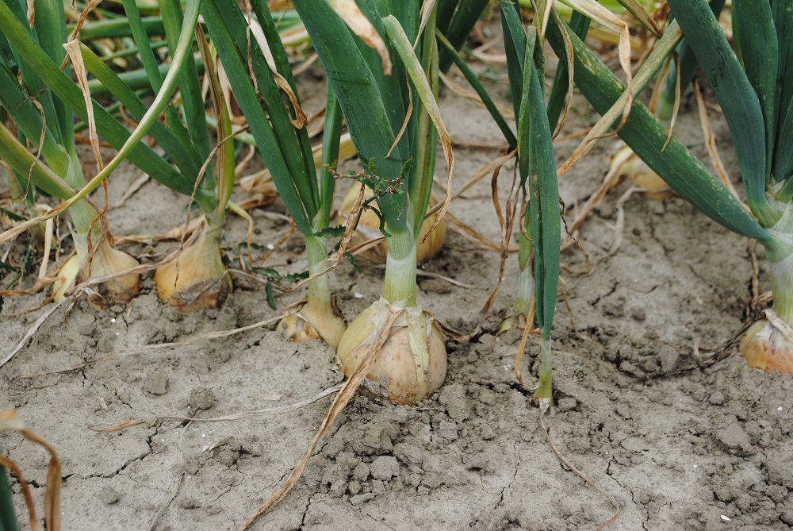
Let me check the distance from the onion neck at (525, 279) to the pale yellow onion at (398, 353). [meters] Digits only. Answer: 0.13
Let me check the distance from the spot at pixel (476, 132) to the spot at pixel (622, 261). [meters] Digits only. Answer: 0.25
Let me check the distance from the spot at pixel (228, 364) to the spot at pixel (647, 376). [meters] Digits only. Answer: 0.33
How far does the pale yellow onion at (398, 353) lie from the point of view of this shot? [meters] Digits only. Answer: 0.82
How far into the scene is the onion neck at (525, 279), counting from the camera? [meters] Digits only. Answer: 0.88
Need depth of the spot at pixel (622, 261) from the camera. [meters] Digits only. Answer: 1.02
How far is the spot at pixel (228, 364) from me, looking through this camera? [meters] Digits only. Answer: 0.87
What is the distance between the camera and the spot at pixel (647, 376)? [meters] Digits only. Answer: 0.88
